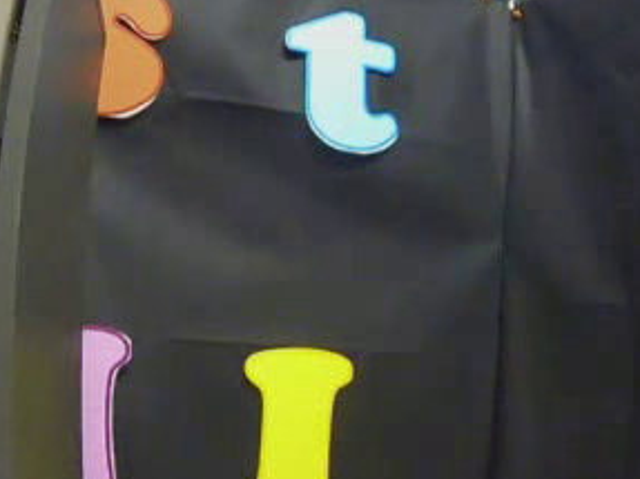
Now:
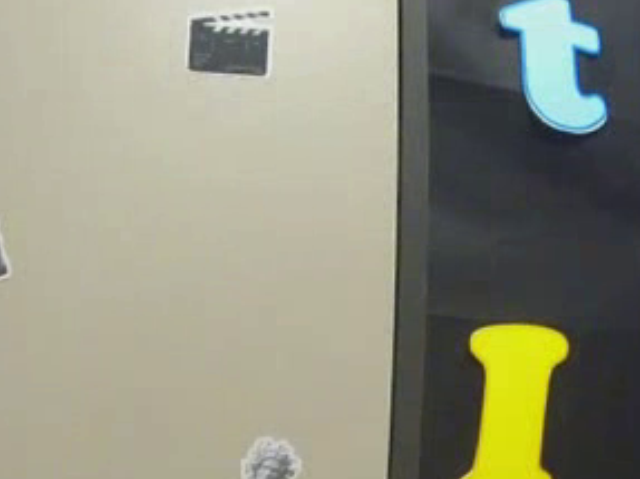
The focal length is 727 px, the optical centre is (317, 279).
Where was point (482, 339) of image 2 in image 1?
[259, 364]
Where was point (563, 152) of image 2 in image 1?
[348, 174]
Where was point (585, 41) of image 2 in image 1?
[378, 59]
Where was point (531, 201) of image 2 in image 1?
[312, 224]
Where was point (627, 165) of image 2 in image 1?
[417, 185]
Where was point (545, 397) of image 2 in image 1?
[330, 421]
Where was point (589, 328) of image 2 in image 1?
[376, 351]
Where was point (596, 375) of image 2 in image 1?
[386, 398]
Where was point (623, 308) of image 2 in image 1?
[415, 330]
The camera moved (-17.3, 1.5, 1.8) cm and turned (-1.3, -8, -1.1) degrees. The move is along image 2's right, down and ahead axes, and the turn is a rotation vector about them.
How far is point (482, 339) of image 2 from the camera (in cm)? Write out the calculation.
Same point in image 1: (259, 364)
Lens distortion: too large to triangulate
Estimated depth ≈ 99.8 cm
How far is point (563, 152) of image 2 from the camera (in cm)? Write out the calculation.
Same point in image 1: (348, 174)
Lens distortion: too large to triangulate
Estimated depth ≈ 104.8 cm
